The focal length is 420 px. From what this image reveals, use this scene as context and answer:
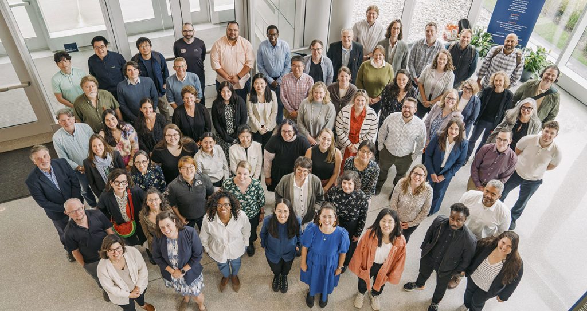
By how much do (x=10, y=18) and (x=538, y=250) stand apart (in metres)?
7.85

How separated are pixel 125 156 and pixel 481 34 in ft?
24.5

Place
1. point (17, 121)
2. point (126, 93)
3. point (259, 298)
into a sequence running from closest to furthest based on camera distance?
point (259, 298) → point (126, 93) → point (17, 121)

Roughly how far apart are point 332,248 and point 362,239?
0.32m

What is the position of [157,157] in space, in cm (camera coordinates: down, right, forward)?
(2, -155, 482)

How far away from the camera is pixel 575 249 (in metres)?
5.52

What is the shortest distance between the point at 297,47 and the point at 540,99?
4096 millimetres

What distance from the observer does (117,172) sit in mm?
4242

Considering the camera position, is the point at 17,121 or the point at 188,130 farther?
the point at 17,121

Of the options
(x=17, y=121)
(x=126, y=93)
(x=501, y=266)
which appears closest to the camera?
(x=501, y=266)

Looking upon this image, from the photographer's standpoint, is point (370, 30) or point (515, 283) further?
point (370, 30)

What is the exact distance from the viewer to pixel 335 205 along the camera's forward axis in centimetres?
446

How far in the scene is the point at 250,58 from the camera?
21.6 feet

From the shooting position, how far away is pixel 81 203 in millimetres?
4004

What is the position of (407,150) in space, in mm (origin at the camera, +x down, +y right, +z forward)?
(-59, 1478, 5469)

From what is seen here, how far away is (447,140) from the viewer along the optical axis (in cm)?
508

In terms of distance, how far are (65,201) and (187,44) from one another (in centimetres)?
306

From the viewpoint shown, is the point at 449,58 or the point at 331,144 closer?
the point at 331,144

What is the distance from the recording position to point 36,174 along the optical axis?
14.5ft

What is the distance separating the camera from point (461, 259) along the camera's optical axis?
4.12m

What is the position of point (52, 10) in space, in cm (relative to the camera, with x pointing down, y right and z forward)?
(-218, -363, 636)

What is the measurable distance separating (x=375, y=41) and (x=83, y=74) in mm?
4555

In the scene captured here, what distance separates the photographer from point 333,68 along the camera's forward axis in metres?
6.77
